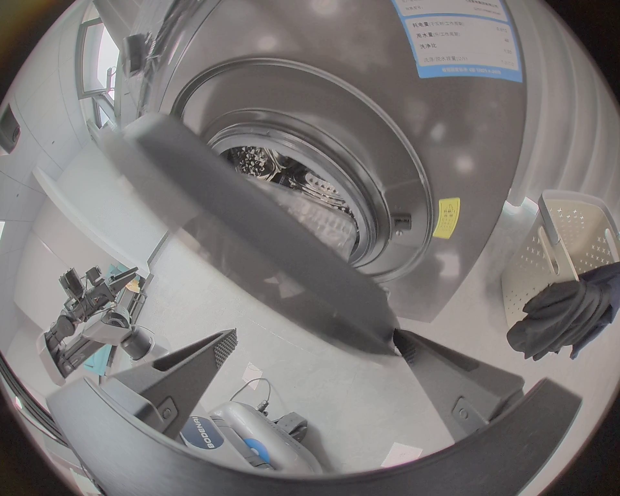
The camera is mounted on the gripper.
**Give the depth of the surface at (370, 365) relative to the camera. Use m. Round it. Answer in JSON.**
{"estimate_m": 0.46}

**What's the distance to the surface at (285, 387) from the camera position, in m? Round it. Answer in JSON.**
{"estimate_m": 0.52}

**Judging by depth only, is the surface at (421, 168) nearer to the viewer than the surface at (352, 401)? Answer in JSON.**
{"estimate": true}

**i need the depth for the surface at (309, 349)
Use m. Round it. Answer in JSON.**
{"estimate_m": 0.58}

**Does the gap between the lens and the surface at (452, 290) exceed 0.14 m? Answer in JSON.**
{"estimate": true}

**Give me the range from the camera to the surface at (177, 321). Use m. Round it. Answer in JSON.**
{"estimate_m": 1.09}

